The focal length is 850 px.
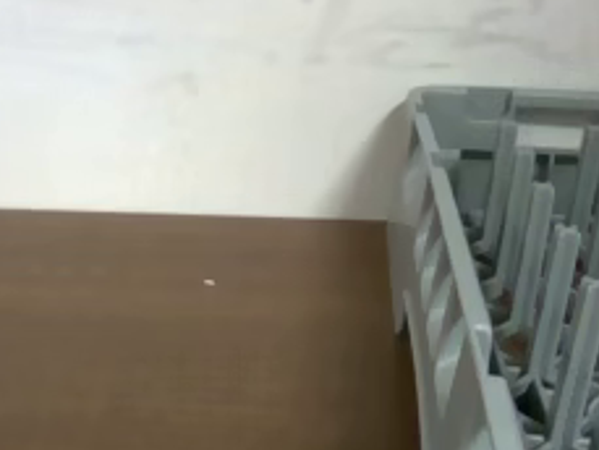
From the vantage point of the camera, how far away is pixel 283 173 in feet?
2.04

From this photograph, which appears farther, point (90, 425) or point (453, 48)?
point (453, 48)

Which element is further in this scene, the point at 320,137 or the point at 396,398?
the point at 320,137

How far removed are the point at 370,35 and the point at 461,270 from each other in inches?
11.45

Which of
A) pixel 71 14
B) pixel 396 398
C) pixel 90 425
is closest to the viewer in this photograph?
pixel 90 425

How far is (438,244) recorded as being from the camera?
14.84 inches

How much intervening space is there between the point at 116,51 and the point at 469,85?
9.44 inches

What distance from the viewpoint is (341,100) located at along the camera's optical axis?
0.60 m

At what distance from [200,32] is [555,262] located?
301 millimetres

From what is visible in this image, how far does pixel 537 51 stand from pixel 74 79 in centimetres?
31.3

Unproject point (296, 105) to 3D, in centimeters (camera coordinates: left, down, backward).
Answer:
(0.2, -8.1, -59.9)

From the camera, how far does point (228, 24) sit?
1.901ft

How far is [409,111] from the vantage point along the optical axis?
57.4 cm

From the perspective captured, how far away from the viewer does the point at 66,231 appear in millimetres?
601

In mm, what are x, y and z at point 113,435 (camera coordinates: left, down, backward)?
(88, 99, -389)

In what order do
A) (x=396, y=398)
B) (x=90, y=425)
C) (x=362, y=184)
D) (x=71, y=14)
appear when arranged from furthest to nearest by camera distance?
(x=362, y=184) > (x=71, y=14) > (x=396, y=398) > (x=90, y=425)

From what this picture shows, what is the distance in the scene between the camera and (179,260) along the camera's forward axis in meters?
0.57

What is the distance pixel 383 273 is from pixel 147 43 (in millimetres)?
222

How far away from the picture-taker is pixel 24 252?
1.862ft

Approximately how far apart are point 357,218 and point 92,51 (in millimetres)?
220

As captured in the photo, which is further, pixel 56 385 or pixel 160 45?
pixel 160 45

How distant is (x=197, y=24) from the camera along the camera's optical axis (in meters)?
0.58

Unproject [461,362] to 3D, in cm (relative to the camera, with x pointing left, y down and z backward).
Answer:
(-5.4, 4.6, -28.4)
